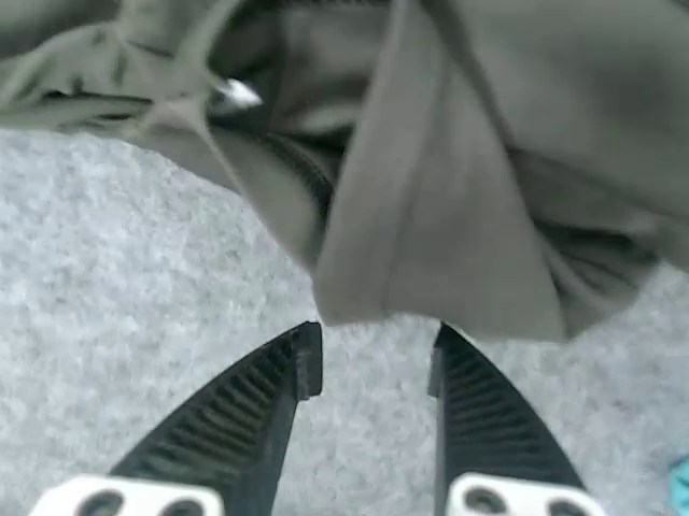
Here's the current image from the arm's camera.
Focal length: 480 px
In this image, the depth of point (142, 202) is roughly 14.2 cm.
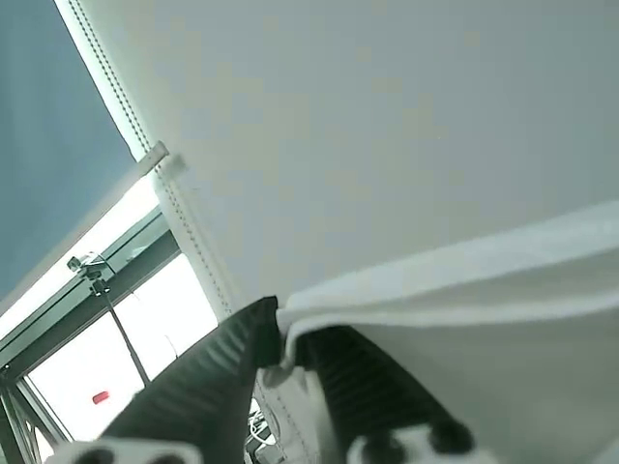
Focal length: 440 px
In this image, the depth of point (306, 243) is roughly 54.7 cm.
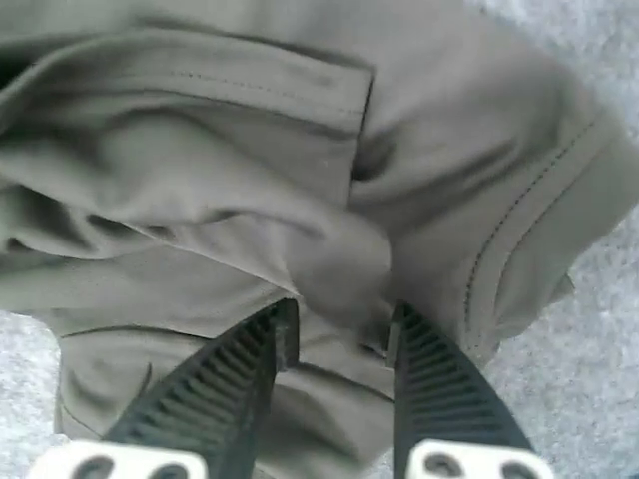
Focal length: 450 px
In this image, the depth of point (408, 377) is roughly 9.9 cm.
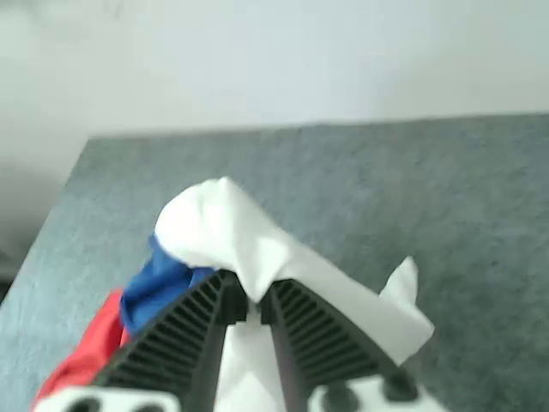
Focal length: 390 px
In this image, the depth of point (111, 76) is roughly 53.8 cm.
